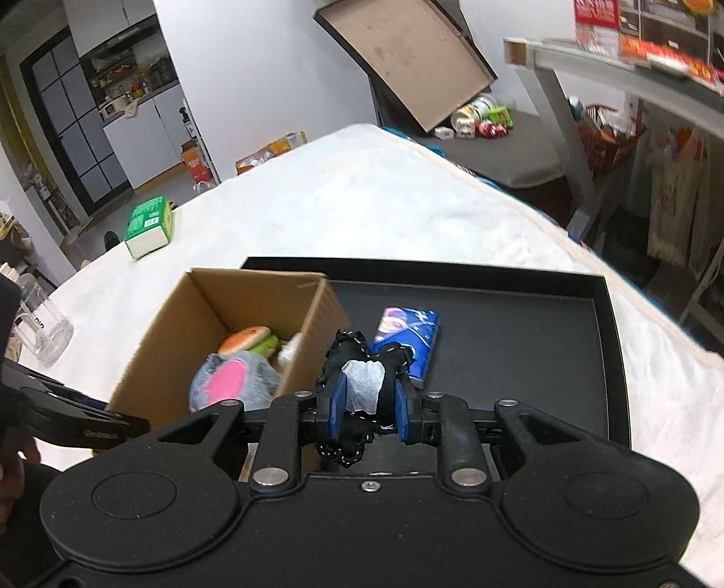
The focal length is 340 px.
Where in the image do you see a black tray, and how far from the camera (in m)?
(521, 326), 0.276 m

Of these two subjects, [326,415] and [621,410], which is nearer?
[326,415]

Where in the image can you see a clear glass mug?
(43, 330)

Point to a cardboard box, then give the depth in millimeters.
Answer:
[163, 335], 243 millimeters

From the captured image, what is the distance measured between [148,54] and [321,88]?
6.123 ft

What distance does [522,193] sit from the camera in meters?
0.47

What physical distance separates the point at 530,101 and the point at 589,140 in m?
0.39

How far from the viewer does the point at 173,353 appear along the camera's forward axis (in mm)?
254

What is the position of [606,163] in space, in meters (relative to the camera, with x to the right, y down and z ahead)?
(0.400, -0.229, 0.431)

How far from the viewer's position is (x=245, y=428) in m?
0.09

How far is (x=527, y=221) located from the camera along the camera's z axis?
357mm

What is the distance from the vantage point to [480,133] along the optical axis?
637mm

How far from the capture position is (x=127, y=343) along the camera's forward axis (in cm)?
37.7

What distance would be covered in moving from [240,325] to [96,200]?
3275 millimetres

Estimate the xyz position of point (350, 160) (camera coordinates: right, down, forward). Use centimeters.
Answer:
(-3.4, -25.3, 57.8)

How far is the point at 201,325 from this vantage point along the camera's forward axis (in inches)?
11.34

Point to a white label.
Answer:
[364, 389]

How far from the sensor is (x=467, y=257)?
0.34 meters

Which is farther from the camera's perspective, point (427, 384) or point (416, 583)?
point (427, 384)

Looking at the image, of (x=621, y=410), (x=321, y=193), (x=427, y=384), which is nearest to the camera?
(x=621, y=410)

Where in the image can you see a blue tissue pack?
(410, 337)

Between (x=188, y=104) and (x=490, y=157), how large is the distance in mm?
1300
